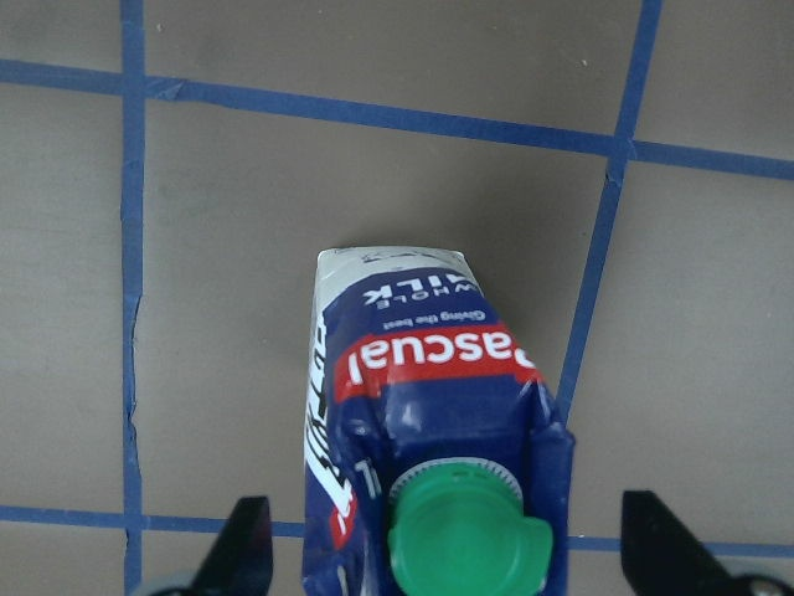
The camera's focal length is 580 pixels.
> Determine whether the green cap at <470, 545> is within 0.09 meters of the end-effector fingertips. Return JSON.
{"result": true}
